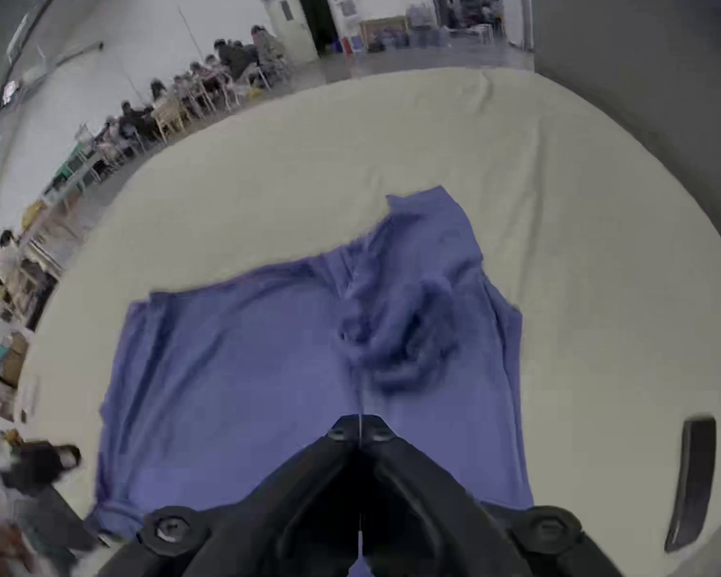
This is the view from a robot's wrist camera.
depth reading for the spot at pixel column 431, row 412 = 0.203 metres
dist the spot at pixel column 247, row 265 to the spot at pixel column 440, row 448 = 0.323 metres
the spot at pixel column 233, row 101 camera distance = 3.803 metres
